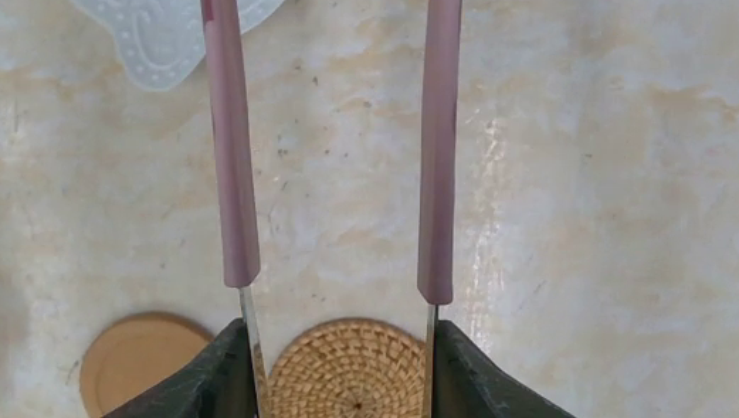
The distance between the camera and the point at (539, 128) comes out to 12.9 inches.
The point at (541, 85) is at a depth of 12.8 inches.
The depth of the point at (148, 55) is 11.9 inches.
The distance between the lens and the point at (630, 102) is 12.9 inches.
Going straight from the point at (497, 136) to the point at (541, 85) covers 1.4 inches.
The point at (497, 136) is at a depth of 13.0 inches.
